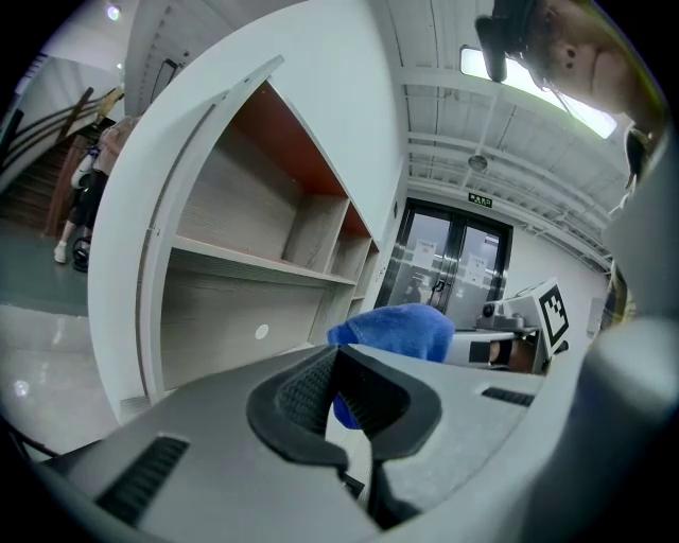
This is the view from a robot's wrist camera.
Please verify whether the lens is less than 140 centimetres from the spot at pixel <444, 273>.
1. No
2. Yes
1. No
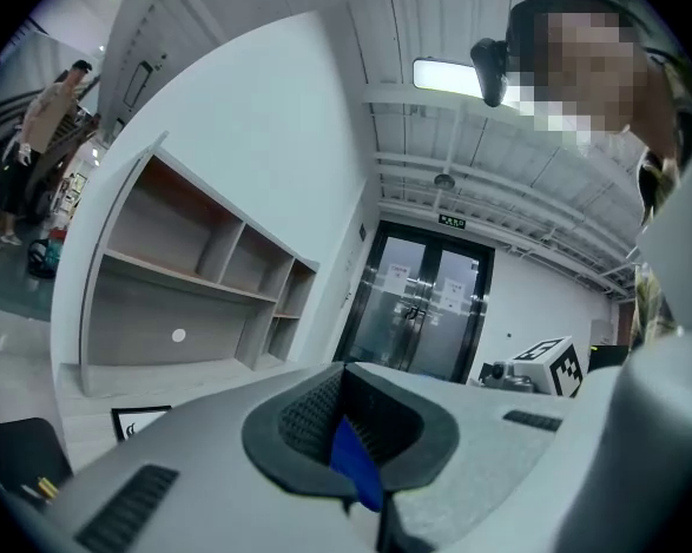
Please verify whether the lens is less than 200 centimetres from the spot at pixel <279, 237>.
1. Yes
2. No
1. Yes
